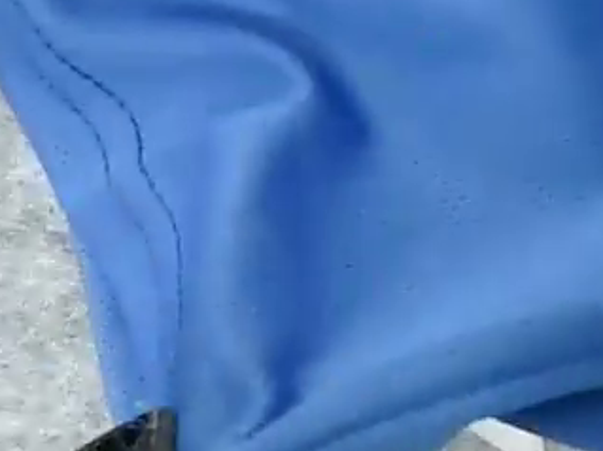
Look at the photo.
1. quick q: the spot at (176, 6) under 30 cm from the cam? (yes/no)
Yes.
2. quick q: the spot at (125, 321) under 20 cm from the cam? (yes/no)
Yes.
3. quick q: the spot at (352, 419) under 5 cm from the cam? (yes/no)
No.
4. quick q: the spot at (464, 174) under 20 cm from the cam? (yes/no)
Yes.
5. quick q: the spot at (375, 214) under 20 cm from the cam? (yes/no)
Yes.
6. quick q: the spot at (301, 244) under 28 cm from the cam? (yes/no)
Yes.
